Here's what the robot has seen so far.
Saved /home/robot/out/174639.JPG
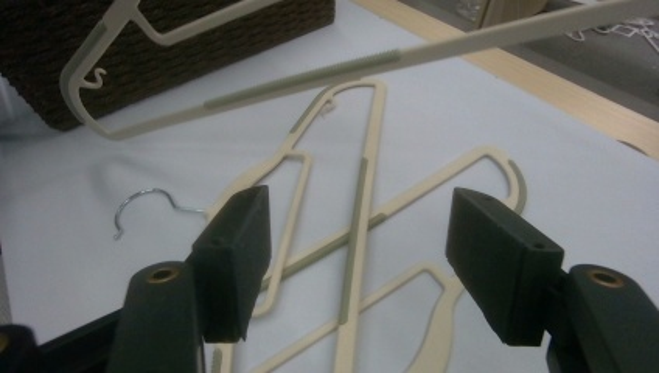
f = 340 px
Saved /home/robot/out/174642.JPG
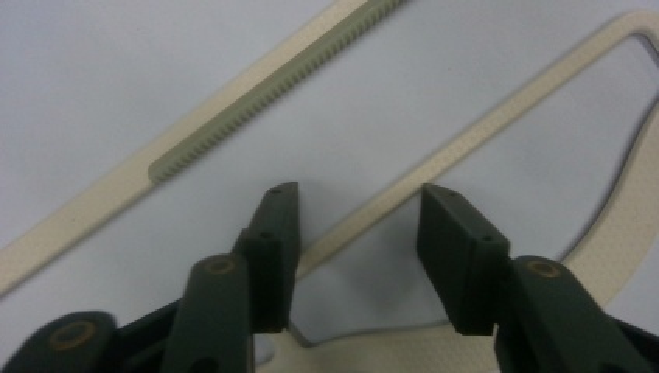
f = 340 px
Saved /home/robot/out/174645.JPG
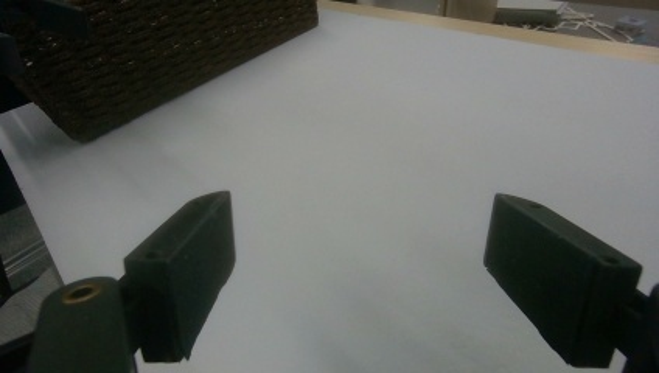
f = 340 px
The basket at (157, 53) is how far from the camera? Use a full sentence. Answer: The camera sees the basket at (157, 53) at a depth of 0.375 m.
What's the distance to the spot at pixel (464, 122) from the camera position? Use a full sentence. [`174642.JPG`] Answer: The estimated depth of the spot at pixel (464, 122) from the camera is 0.091 m.
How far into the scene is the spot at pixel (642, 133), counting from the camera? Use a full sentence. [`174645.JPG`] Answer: In camera coordinates, the spot at pixel (642, 133) has a depth of 0.261 m.
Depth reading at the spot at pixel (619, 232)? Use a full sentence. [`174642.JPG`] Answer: The spot at pixel (619, 232) appears at a camera distance of 0.089 m.
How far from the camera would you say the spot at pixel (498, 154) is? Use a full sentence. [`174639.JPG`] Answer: Measured from the camera, the spot at pixel (498, 154) is 0.318 m away.
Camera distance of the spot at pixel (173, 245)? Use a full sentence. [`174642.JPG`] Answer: From where the picture was taken, the spot at pixel (173, 245) is about 0.094 m away.
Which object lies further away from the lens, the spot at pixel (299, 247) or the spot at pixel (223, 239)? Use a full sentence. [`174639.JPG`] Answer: Of the pair the spot at pixel (299, 247) and the spot at pixel (223, 239), the one farther out is the spot at pixel (299, 247).
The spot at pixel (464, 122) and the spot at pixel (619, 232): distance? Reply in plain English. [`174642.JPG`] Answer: Straight-line distance, the spot at pixel (464, 122) to the spot at pixel (619, 232): 0.051 m.
